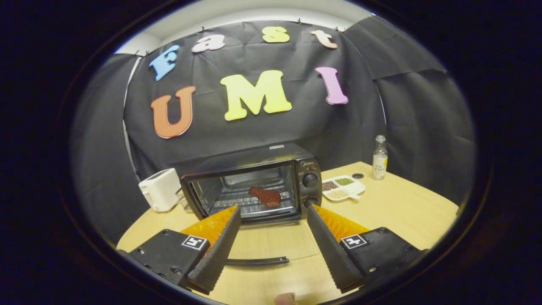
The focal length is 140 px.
Compare the depth of the spot at pixel (302, 183) and the spot at pixel (285, 184); which is closer to the camera?
the spot at pixel (302, 183)
What's the camera's distance to the spot at pixel (316, 178)? Roughly is fine.
0.28 metres
Find the depth of the spot at pixel (287, 202). Roughly is fine.
0.35 metres
